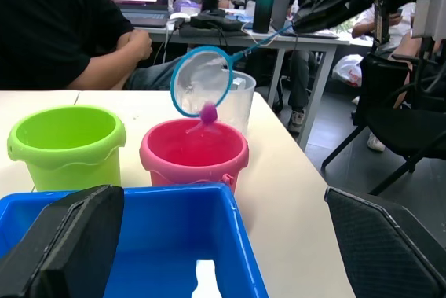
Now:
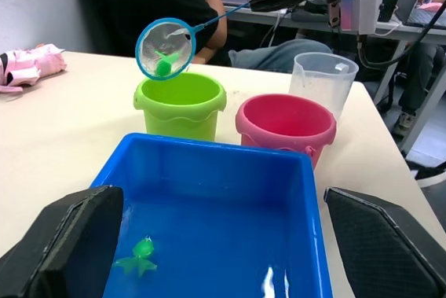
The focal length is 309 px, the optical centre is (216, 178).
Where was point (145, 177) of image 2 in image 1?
hidden
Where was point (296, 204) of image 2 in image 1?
[225, 243]
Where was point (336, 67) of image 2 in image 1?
[234, 82]
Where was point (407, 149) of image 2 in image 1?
[304, 144]
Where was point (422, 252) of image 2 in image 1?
on the gripper
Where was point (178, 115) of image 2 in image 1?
[69, 160]
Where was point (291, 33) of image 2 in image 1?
[182, 48]
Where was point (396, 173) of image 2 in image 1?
[307, 178]
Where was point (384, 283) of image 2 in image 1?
on the gripper
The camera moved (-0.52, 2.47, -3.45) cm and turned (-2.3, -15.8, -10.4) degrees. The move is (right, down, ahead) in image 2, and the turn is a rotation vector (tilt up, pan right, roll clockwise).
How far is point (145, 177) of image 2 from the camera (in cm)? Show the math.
Match in image 1: hidden, so can't triangulate
Estimated depth ≈ 31.5 cm
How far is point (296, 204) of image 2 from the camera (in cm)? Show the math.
Match in image 1: (225, 243)
Lens distortion: small
With the camera's turn undone = (225, 243) rotated by (2.3, 15.8, 10.4) degrees = (301, 241)
Parallax in y = 241 − 204 = 37 px
Pixels from centre = 241 − 178 = 63 px
Depth = (focal length × move down − pixels from centre × move ahead) ÷ parallax = (309 × 2.47 − 63 × (-3.45)) ÷ 37 = (763.23 − (-217.35)) ÷ 37 = 980.58 ÷ 37 = 26.5 cm
